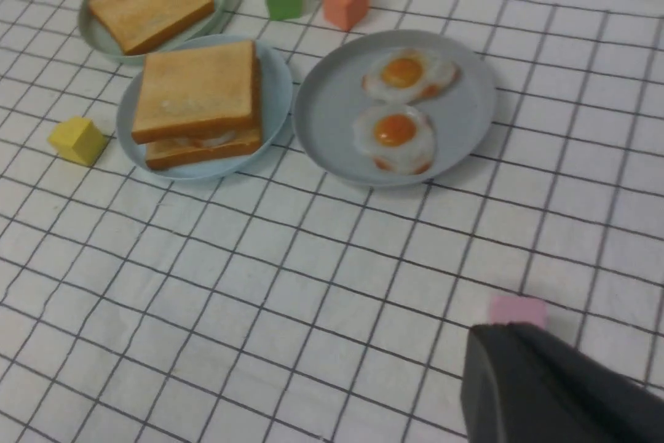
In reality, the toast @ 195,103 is 11.9 cm wide.
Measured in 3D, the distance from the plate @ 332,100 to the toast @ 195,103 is 13.7 cm.
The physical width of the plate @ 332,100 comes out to 18.7 cm.
